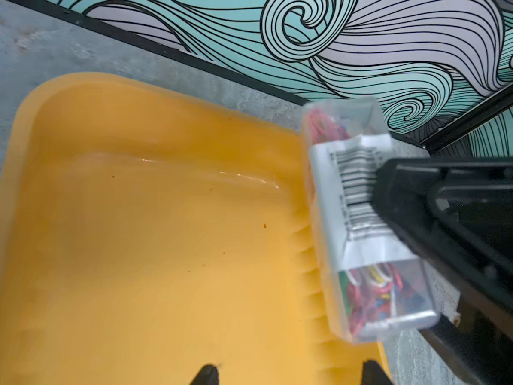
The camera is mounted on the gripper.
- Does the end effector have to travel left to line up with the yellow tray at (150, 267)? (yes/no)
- Yes
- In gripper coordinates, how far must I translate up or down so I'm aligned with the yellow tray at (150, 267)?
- 0.054 metres down
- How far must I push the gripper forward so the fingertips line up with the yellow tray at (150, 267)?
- 0.121 metres
